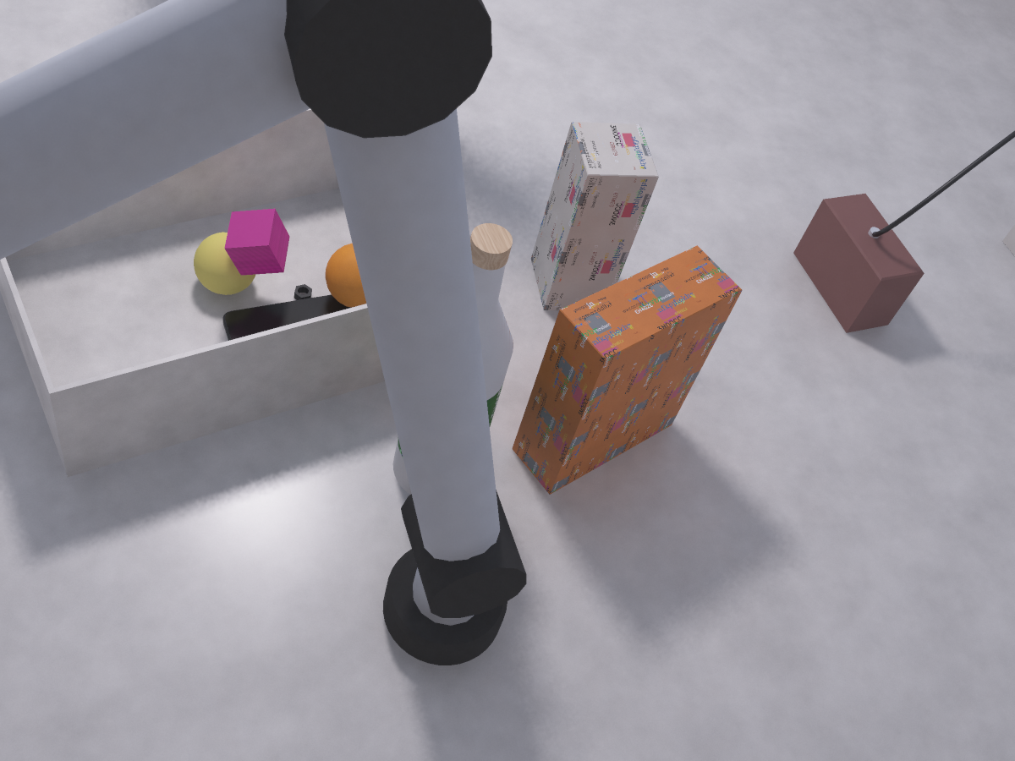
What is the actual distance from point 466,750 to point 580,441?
27.6 centimetres

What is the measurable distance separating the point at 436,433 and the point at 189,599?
360 mm

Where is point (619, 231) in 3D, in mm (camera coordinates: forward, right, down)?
(1103, 109, -146)

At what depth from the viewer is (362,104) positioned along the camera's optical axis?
435 mm

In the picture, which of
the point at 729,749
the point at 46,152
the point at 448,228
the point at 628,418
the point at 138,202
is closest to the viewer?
the point at 46,152

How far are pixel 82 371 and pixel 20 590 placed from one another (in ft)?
0.716

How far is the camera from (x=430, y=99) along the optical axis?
443 mm

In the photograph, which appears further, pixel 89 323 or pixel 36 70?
pixel 89 323

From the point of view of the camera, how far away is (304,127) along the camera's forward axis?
113.8 cm

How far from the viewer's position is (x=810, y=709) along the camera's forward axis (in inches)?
37.87

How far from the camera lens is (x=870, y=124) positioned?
1495 millimetres

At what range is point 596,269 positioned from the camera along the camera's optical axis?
1143mm

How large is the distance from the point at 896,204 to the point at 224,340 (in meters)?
0.839

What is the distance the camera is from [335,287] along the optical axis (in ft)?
3.557

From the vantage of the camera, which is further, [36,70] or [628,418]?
[628,418]

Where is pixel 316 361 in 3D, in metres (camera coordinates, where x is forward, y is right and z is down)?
(1.008, -0.170, -0.017)

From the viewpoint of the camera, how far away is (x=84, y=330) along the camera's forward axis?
105.5 cm
